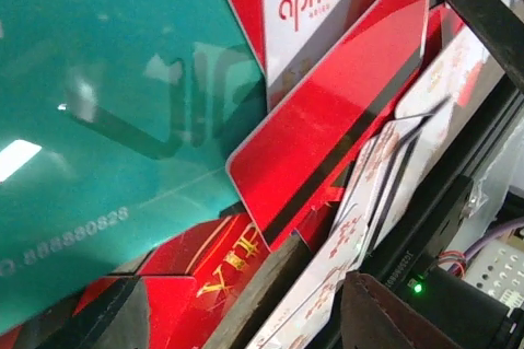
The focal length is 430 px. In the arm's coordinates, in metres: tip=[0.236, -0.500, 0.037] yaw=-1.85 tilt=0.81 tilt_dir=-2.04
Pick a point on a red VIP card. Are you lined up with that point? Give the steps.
Red VIP card: at (206, 299)
Where the gripper would land, going straight down: (178, 245)
Error right in the image ≈ 0.008 m
Error up in the image ≈ -0.031 m
Image right, in the arm's axes = (cos(yaw), sin(yaw)) = (cos(-1.85), sin(-1.85)) = (-0.276, -0.961)
Image up, in the arm's axes = (-sin(yaw), cos(yaw)) = (0.961, -0.276)
Move = error right · image right + error up · image up = 0.008 · (-0.276, -0.961) + (-0.031) · (0.961, -0.276) = (-0.032, 0.001) m
Target = tip + move = (0.236, -0.500) + (-0.032, 0.001) = (0.204, -0.499) m
Distance to move = √((-0.032)² + 0.001²) = 0.032 m
Lined up (within 0.02 m)? 0.032 ≥ 0.02, so no
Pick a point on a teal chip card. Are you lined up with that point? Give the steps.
Teal chip card: at (53, 173)
Where the gripper would land, going straight down: (178, 245)
Error right in the image ≈ -0.025 m
Error up in the image ≈ 0.037 m
Image right, in the arm's axes = (cos(yaw), sin(yaw)) = (cos(-1.85), sin(-1.85)) = (-0.276, -0.961)
Image up, in the arm's axes = (-sin(yaw), cos(yaw)) = (0.961, -0.276)
Move = error right · image right + error up · image up = -0.025 · (-0.276, -0.961) + 0.037 · (0.961, -0.276) = (0.042, 0.014) m
Target = tip + move = (0.236, -0.500) + (0.042, 0.014) = (0.278, -0.486) m
Distance to move = √(0.042² + 0.014²) = 0.044 m
Lined up (within 0.02 m)? 0.044 ≥ 0.02, so no
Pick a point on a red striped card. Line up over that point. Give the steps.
Red striped card: at (337, 107)
Where the gripper would land, going straight down: (178, 245)
Error right in the image ≈ 0.052 m
Error up in the image ≈ 0.023 m
Image right, in the arm's axes = (cos(yaw), sin(yaw)) = (cos(-1.85), sin(-1.85)) = (-0.276, -0.961)
Image up, in the arm's axes = (-sin(yaw), cos(yaw)) = (0.961, -0.276)
Move = error right · image right + error up · image up = 0.052 · (-0.276, -0.961) + 0.023 · (0.961, -0.276) = (0.008, -0.056) m
Target = tip + move = (0.236, -0.500) + (0.008, -0.056) = (0.244, -0.556) m
Distance to move = √(0.008² + (-0.056)²) = 0.057 m
Lined up to begin with (within 0.02 m)? 0.057 ≥ 0.02, so no
